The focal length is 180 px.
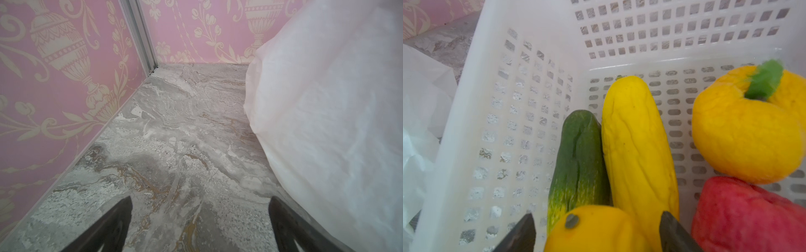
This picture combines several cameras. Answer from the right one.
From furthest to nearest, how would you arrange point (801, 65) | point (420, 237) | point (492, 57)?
point (801, 65), point (492, 57), point (420, 237)

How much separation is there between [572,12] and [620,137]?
109mm

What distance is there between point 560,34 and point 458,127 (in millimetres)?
111

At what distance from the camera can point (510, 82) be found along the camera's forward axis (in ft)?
0.464

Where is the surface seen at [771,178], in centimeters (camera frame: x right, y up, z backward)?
(9.3, -2.7, -10.9)

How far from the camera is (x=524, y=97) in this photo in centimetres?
15.3

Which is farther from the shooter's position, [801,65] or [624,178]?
[801,65]

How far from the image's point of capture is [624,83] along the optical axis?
13.4 centimetres

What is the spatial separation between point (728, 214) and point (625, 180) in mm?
55

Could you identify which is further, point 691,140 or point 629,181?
point 691,140

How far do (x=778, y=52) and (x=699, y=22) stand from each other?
7.6cm

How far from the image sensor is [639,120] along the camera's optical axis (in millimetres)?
122

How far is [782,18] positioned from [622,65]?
0.431 feet

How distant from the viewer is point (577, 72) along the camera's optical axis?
20.5 centimetres

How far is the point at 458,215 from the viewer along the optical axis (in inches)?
4.42

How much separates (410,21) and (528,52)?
0.375 metres

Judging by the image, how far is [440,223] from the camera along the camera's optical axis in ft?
0.339

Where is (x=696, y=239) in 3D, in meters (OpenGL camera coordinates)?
(0.053, -0.061, -0.113)

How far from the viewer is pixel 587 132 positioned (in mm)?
139

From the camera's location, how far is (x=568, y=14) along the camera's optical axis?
0.507ft

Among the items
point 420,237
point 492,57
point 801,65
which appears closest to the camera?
point 420,237

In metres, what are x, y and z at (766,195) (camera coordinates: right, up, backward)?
(0.087, -0.035, -0.106)
